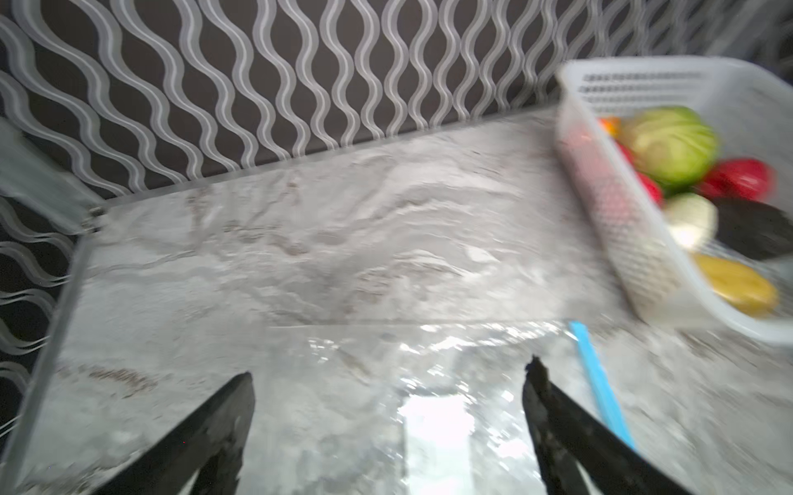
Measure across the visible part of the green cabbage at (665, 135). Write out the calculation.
Real size: about 10.1 cm
Opposite edges: (649, 109), (695, 182)
Apparent size = sqrt((695 - 649)^2 + (182 - 109)^2) = 86 px
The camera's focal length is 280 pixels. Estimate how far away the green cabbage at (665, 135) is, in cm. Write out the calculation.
Depth = focal length * real size / apparent size = 280 * 10.1 / 86 = 32.9 cm
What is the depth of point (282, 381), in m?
0.269
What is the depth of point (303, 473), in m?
0.231
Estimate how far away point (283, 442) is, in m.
0.243
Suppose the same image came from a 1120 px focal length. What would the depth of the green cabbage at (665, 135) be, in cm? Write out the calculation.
Depth = focal length * real size / apparent size = 1120 * 10.1 / 86 = 131.5 cm
